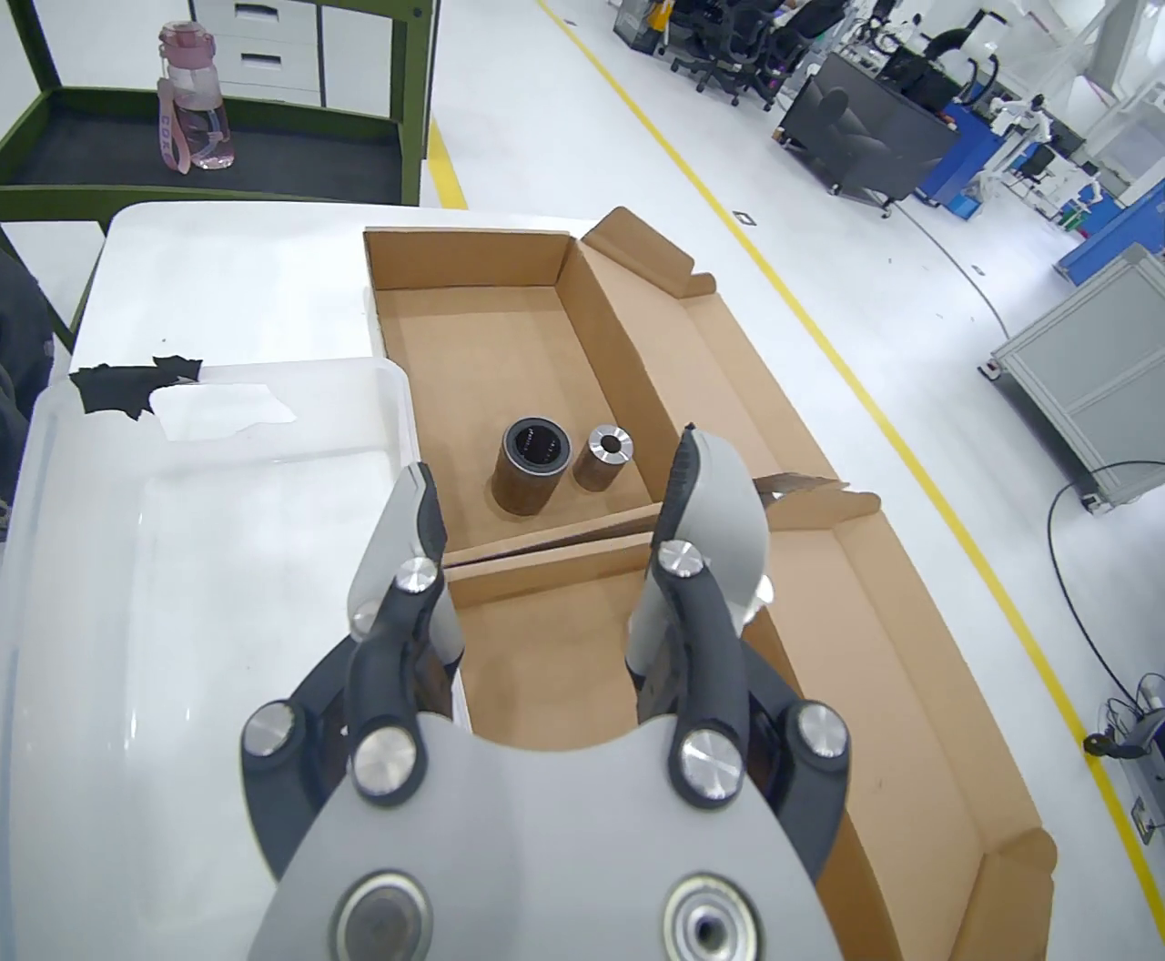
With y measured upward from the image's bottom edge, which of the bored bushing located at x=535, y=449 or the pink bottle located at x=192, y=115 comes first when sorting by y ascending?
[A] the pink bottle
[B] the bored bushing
[B]
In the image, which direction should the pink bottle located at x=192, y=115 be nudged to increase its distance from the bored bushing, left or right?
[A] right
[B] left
[B]
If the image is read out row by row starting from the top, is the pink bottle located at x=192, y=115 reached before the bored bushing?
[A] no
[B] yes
[B]
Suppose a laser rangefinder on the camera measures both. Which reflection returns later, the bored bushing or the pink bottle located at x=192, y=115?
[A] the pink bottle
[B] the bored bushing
[A]
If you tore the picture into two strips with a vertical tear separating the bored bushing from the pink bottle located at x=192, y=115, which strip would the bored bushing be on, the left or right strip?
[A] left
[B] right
[B]
